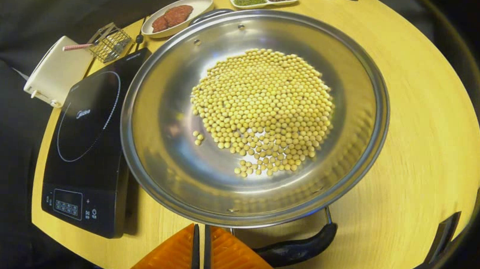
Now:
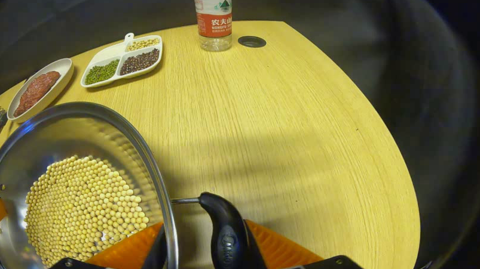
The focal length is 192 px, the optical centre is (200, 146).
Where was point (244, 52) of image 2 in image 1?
[348, 2]
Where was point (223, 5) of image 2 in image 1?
out of view
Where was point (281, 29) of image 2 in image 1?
out of view
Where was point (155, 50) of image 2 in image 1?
out of view
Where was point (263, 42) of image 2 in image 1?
out of view
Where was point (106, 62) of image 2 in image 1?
out of view
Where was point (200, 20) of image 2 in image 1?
out of view
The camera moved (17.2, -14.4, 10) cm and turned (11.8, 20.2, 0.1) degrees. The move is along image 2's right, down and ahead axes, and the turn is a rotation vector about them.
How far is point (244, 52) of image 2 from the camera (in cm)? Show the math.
Match in image 1: (348, 2)
Lens distortion: too large to triangulate
Depth ≈ 29.5 cm
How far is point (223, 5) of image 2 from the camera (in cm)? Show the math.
Match in image 1: out of view, so can't triangulate
Depth ≈ 22.1 cm
